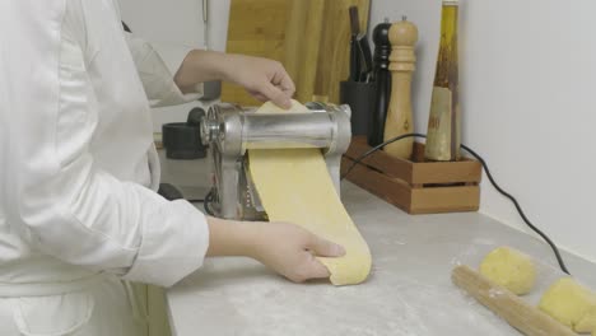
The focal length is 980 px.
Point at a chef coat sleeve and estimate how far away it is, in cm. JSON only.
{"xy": [161, 70], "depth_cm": 160.5}
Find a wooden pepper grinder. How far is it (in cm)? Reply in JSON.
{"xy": [401, 88], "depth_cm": 169.5}
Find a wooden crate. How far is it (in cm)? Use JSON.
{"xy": [415, 180], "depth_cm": 157.2}
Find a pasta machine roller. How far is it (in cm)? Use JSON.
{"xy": [265, 135], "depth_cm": 141.2}
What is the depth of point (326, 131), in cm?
142.9
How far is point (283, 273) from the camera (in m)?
1.263
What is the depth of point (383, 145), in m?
1.675
